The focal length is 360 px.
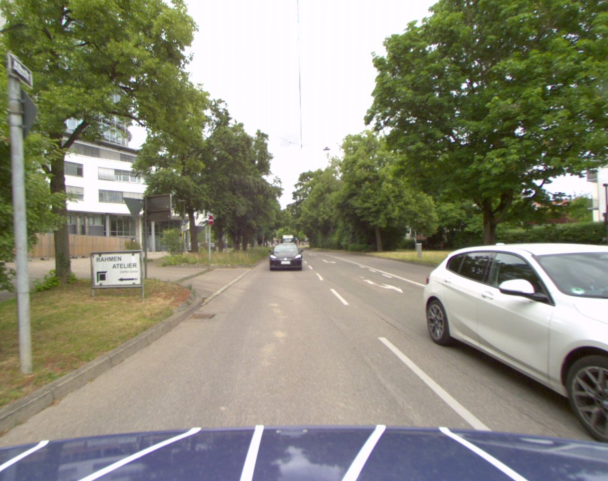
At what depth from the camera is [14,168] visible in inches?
138

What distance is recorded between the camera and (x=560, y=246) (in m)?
36.5

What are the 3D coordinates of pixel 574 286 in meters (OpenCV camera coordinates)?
(3.25, 0.57, 4.84)

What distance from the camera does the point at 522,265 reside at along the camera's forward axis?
4.38 metres

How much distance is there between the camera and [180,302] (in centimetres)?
856

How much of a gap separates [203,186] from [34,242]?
60.1 feet

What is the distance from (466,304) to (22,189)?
208 inches

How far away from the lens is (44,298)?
8.39 meters

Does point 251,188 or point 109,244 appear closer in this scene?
point 251,188

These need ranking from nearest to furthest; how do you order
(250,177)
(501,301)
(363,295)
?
(501,301), (363,295), (250,177)

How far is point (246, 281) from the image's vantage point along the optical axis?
15447mm

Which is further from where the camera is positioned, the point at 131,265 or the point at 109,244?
the point at 109,244

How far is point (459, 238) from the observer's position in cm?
4662

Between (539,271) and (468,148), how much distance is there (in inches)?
660

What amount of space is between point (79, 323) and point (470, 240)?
151 ft

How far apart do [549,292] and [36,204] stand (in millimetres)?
6898

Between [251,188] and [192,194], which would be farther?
[251,188]

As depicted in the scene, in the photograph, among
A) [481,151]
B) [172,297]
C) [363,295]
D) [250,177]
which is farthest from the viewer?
[250,177]

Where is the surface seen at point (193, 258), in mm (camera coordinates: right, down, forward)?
(-6635, 1069, 20487)

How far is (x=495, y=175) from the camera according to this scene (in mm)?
15743

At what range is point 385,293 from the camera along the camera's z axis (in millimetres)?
11771

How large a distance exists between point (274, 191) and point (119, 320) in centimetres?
2865

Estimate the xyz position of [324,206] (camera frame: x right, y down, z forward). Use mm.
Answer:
(2848, -5276, 58012)
